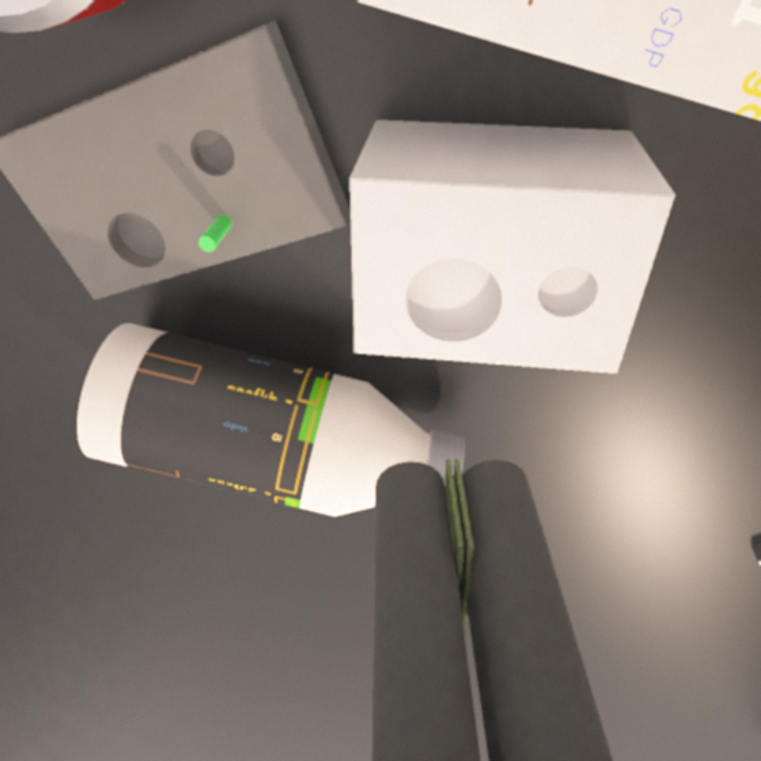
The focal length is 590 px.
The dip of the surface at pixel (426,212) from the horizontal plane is 0°.
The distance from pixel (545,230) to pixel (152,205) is 127 mm.
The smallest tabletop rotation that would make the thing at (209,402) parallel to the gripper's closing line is 14°.
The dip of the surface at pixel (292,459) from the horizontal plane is 27°.
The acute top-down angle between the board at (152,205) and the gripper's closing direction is 18°.
